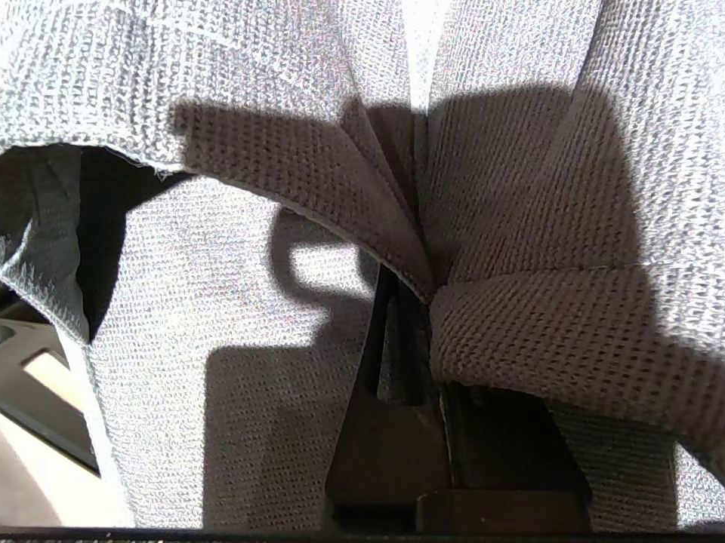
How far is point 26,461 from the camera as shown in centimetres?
27.8

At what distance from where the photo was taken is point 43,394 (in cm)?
29.4

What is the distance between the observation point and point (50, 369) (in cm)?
30.9

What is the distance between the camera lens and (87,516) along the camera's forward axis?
28.9 centimetres

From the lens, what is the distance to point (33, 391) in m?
0.29

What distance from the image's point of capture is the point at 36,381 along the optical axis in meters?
0.30

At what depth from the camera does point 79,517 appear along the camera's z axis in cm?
28.9

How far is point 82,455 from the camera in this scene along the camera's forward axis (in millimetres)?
285

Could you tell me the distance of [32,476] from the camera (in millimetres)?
281
